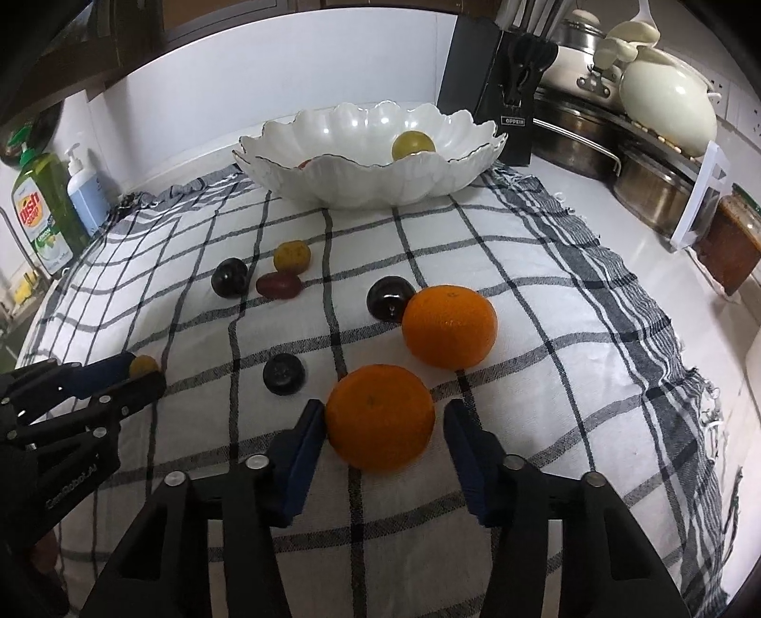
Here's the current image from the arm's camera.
After mirroring the image left-to-right, which would appear higher, the orange at pixel (379, 410) or the black knife block at pixel (479, 95)?
Options: the orange | the black knife block
the black knife block

With only the camera's flash lighting them and equally reflective surfaces, which should I tell someone will look dimmer, the orange at pixel (379, 410) or the black knife block at pixel (479, 95)?
Options: the black knife block | the orange
the black knife block

If paint floods the photo upward from the bottom, does the orange at pixel (379, 410) stay clear of it longer than the black knife block at pixel (479, 95)?
Options: yes | no
no

